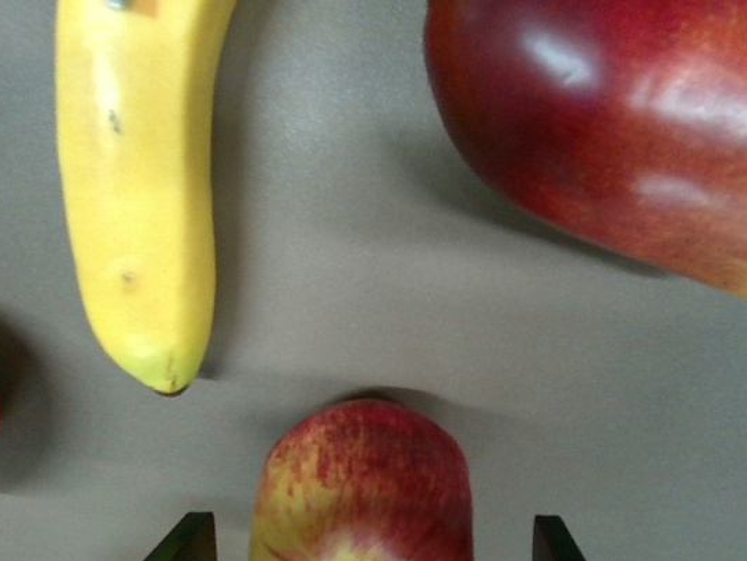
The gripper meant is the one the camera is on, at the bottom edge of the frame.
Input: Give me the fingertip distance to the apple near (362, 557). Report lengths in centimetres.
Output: 3.1 centimetres
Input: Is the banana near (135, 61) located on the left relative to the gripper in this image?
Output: Yes
